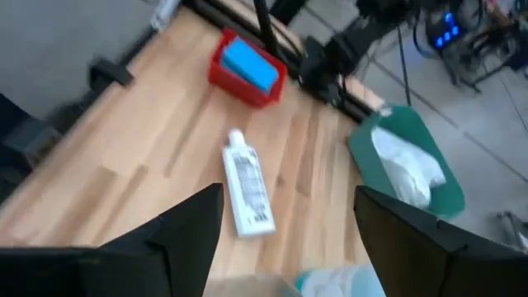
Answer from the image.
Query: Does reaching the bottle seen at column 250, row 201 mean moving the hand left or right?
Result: For the bottle seen at column 250, row 201, it's left.
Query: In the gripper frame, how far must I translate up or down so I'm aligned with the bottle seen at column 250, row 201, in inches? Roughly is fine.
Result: Move 7 inches down.
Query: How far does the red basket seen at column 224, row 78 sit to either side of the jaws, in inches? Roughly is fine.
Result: About 3 inches left, I think.
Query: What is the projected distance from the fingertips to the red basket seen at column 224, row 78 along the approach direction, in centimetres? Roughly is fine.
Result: The red basket seen at column 224, row 78: 43 centimetres.
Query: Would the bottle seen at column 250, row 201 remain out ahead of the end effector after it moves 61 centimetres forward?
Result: Nope.
